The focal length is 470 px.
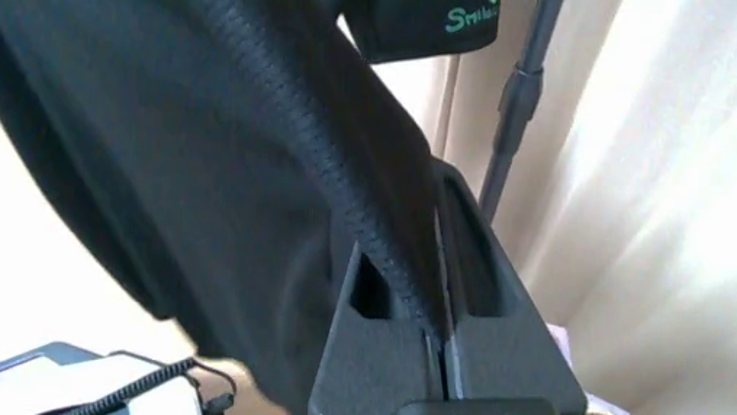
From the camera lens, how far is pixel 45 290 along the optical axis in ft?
3.738

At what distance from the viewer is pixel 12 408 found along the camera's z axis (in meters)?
0.770

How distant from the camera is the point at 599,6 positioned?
62.6 cm

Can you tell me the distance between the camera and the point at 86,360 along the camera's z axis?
83.0cm

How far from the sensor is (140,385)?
78.1cm

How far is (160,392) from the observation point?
78.5cm

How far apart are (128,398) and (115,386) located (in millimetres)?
34

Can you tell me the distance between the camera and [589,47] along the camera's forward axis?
2.221ft

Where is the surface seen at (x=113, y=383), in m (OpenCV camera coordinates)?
(-0.423, 0.293, 0.789)

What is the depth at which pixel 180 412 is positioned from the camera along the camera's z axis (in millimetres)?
772

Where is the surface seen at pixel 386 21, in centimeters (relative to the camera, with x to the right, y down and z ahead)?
(2.6, -26.7, 65.8)

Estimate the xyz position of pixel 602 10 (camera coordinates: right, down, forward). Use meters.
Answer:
(0.328, -0.275, 0.628)

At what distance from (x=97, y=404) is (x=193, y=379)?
0.146 metres

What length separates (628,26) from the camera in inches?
24.26
